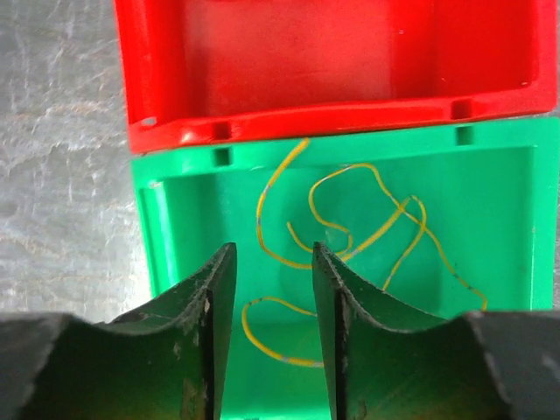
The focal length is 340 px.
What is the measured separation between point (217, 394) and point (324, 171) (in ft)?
0.434

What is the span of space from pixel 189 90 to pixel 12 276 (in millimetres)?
165

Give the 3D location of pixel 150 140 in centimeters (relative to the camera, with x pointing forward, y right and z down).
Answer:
(14.9, -5.6, -3.1)

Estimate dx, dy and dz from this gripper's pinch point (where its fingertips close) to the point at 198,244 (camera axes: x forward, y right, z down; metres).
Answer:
(0.039, -0.042, 0.001)

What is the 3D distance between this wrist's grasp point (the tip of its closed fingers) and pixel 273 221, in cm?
5.7

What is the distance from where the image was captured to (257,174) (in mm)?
201

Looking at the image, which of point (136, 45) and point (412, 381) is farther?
point (136, 45)

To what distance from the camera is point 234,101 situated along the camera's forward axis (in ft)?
0.647

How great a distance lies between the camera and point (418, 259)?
0.676 feet

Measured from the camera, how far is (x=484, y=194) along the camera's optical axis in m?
0.155

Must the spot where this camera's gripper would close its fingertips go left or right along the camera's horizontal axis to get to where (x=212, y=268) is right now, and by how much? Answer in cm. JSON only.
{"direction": "left", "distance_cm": 2.0}

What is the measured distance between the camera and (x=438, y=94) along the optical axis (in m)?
0.189

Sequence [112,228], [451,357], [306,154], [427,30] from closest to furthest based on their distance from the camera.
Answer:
[451,357], [306,154], [427,30], [112,228]

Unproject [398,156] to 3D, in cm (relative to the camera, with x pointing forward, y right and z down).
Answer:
(12.5, 4.4, -2.0)

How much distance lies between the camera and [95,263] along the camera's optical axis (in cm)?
21.5

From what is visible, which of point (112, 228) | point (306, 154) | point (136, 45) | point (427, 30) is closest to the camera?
point (306, 154)

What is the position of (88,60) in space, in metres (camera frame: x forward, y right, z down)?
(0.199, -0.111, -0.088)

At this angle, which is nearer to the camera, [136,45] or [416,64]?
[136,45]

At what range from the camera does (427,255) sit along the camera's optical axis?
0.675 ft

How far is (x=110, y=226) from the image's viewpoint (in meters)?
0.212

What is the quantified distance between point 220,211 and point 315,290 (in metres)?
0.085

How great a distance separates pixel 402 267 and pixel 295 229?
69 millimetres

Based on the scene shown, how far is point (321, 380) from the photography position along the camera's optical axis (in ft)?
0.514

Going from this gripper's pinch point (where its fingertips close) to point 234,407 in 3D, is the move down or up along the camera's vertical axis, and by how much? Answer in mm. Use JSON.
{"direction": "down", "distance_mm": 66}

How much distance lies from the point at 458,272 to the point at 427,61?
119 mm

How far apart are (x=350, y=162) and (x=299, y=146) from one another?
2.0 cm

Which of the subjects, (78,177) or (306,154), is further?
(78,177)
